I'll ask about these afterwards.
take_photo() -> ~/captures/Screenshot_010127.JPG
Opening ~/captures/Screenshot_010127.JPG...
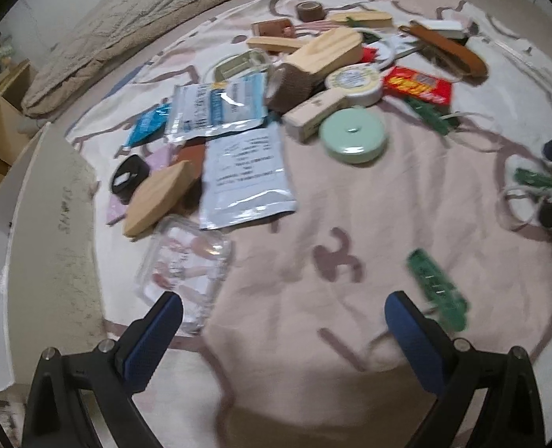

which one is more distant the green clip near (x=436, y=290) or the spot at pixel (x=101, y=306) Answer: The spot at pixel (x=101, y=306)
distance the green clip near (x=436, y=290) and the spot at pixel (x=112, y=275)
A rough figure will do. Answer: Approximately 244 mm
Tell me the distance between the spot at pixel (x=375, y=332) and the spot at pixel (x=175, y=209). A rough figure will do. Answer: Approximately 159 mm
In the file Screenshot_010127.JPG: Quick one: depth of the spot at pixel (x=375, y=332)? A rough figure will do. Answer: Approximately 117 mm
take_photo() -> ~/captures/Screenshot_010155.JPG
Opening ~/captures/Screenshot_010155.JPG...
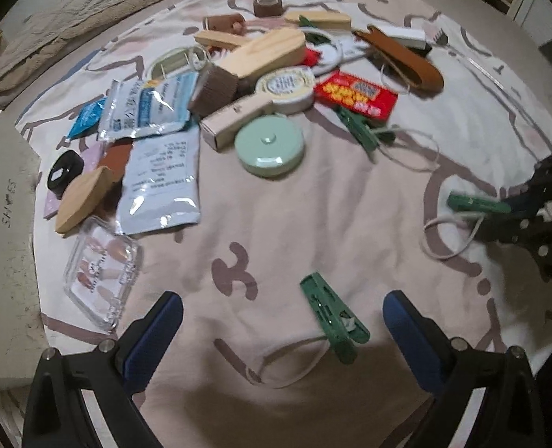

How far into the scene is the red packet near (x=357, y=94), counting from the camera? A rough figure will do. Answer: Approximately 160 mm
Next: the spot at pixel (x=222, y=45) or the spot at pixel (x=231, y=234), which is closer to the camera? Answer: The spot at pixel (x=231, y=234)
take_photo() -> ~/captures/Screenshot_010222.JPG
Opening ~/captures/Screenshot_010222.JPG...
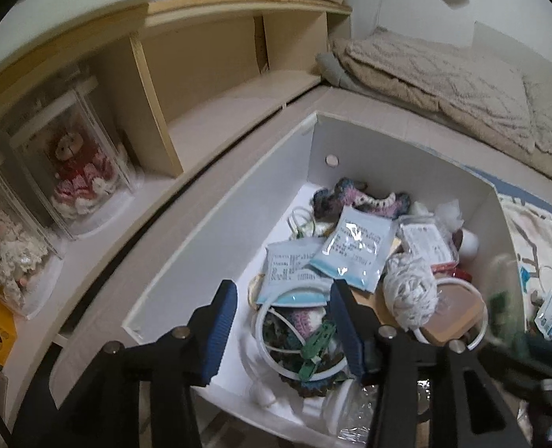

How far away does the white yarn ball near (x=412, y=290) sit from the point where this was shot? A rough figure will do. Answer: Approximately 153 mm
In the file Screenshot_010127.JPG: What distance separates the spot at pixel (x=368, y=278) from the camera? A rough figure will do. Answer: Approximately 128 mm
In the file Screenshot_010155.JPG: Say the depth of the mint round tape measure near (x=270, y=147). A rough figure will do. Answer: Approximately 152 mm
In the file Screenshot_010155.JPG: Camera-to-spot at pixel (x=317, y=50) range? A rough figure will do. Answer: Approximately 182 mm
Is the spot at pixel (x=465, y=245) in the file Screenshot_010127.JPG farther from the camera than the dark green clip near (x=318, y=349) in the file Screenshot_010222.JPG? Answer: No
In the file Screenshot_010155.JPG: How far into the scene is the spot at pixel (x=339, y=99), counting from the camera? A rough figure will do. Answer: Approximately 158 mm
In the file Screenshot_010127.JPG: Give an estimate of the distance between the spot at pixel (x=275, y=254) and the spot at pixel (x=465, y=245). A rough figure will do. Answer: Approximately 121 mm
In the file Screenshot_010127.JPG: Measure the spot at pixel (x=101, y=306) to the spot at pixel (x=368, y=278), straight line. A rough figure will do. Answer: Approximately 222 mm
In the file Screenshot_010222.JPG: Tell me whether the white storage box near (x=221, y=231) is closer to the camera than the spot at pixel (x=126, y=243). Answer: Yes
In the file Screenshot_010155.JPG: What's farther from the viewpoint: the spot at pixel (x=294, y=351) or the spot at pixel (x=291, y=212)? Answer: The spot at pixel (x=291, y=212)
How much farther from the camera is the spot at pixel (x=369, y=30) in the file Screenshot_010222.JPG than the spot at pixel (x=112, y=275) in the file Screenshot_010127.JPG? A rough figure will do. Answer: 558 mm
